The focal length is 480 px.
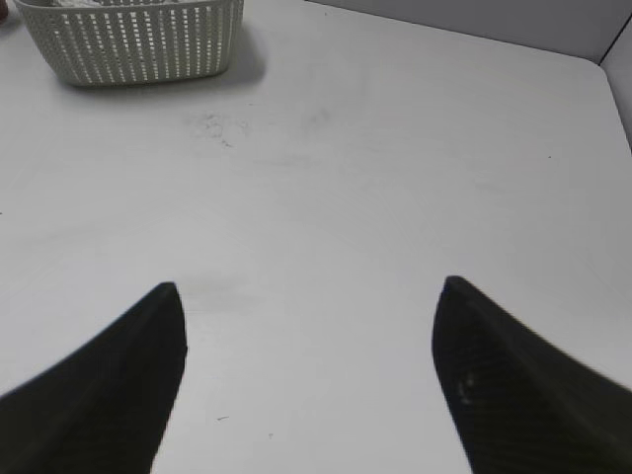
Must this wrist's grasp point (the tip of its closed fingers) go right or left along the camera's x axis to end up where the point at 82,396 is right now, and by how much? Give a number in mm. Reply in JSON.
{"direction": "left", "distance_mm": 34}

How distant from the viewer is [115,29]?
0.43 metres

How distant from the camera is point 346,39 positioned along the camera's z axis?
23.24 inches

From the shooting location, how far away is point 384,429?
1.030 feet

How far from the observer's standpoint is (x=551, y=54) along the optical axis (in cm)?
61.4

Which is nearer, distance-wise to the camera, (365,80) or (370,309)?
(370,309)

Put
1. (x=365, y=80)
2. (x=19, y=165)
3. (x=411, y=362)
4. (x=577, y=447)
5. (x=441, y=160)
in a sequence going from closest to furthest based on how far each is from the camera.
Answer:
(x=577, y=447)
(x=411, y=362)
(x=19, y=165)
(x=441, y=160)
(x=365, y=80)

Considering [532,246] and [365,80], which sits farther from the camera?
[365,80]

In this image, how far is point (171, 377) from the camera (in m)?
0.11

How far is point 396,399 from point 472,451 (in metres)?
0.24

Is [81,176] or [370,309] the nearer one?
[370,309]

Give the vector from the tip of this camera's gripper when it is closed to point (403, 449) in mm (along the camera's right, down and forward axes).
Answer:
(55, 120, 186)

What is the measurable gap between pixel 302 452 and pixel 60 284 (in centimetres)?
20.8

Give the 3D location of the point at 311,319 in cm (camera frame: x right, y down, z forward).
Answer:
(-0.5, 7.4, 35.6)

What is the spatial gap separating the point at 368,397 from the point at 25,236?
28.4 centimetres

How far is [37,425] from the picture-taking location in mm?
65

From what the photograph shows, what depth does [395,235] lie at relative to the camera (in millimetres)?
413

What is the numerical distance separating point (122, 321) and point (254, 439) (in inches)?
9.28

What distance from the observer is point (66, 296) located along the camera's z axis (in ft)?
1.14

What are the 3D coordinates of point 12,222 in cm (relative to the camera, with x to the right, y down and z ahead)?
(-23.9, 0.3, 38.2)

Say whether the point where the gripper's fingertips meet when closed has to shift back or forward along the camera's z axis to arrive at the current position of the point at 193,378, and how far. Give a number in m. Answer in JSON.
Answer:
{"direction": "forward", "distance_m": 0.200}

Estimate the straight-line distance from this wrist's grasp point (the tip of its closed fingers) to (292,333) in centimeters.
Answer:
23.5

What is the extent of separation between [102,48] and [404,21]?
0.37 metres

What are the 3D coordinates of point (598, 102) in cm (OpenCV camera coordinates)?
(32.3, -13.4, 56.2)

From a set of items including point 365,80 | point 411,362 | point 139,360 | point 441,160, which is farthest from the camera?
point 365,80

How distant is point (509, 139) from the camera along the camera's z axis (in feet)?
1.66

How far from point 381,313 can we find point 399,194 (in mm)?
126
